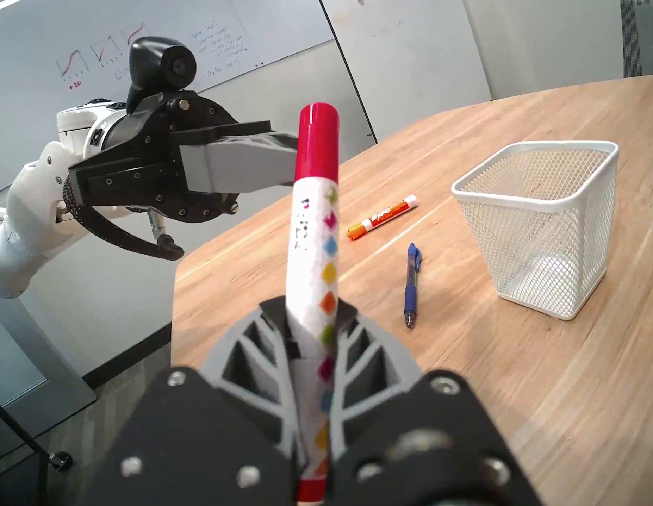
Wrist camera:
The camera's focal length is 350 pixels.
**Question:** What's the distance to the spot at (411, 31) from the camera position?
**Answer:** roughly 2.09 m

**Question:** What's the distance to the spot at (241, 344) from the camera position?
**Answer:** roughly 0.09 m

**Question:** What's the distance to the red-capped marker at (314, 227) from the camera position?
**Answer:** roughly 0.12 m

